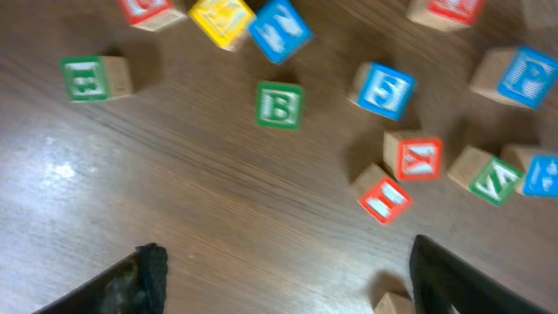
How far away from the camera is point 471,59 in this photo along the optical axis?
0.210 m

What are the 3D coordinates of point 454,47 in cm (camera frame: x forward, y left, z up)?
(20.8, -13.0, 8.2)

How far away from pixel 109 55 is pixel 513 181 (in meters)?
0.321

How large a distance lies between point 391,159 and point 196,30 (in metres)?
0.179

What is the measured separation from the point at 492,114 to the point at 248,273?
0.832 ft

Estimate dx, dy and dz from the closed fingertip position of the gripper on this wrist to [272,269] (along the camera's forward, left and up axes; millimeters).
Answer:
(180, 6, -75)

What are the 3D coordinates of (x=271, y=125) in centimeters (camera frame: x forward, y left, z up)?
(20.1, 0.5, 2.3)

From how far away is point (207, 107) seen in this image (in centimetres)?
23.0

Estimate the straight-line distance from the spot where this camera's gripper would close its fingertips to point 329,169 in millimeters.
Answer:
154

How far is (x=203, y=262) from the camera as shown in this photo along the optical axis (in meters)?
0.276

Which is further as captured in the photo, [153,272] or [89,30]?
[89,30]

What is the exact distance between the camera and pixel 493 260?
0.261 m

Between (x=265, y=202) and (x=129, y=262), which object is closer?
(x=129, y=262)

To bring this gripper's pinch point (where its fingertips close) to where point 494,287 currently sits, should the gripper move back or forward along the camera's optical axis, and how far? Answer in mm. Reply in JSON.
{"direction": "back", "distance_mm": 33}

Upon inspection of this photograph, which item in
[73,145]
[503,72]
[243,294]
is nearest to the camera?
[503,72]

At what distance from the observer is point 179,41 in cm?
21.5

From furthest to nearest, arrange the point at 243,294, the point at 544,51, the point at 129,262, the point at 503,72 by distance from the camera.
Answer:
the point at 243,294, the point at 544,51, the point at 503,72, the point at 129,262

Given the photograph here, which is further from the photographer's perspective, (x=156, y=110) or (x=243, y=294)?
(x=243, y=294)

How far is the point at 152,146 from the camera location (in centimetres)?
24.2

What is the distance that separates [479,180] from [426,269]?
6.41 inches

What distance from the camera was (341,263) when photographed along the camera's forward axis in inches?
10.61

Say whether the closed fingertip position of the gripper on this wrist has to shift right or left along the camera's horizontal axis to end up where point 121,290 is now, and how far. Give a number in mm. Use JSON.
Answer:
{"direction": "left", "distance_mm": 39}

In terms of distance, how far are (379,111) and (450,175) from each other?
0.096 metres

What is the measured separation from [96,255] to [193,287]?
0.101m

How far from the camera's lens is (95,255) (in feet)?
0.918

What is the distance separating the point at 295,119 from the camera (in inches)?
7.85

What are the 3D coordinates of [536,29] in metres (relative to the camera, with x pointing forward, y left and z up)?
(0.202, -0.185, 0.092)
